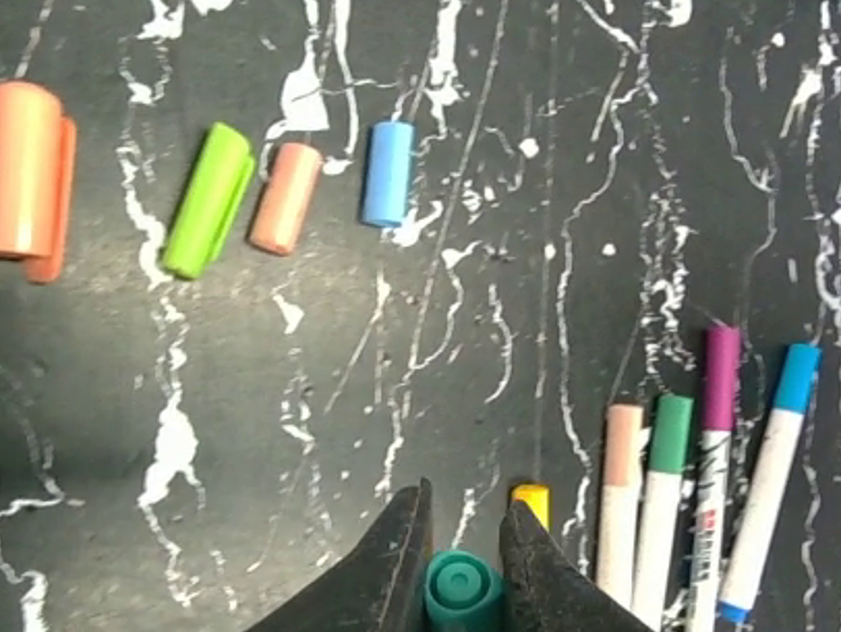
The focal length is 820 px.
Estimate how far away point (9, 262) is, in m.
0.20
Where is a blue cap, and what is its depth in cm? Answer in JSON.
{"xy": [802, 359], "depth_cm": 34.9}
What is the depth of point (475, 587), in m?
0.12
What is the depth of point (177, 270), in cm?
21.8
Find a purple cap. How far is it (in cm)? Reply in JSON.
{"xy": [723, 338], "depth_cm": 32.2}
